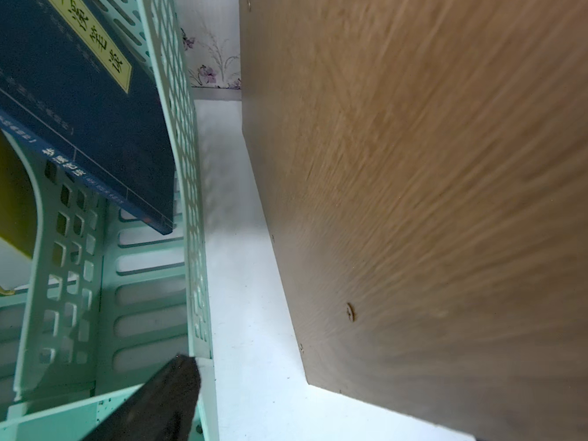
how far left or right do the fingers have to go to be in line with the green rack located at (31, 361)
Measure in m. Answer in JSON. Positive means left. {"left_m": 0.16}
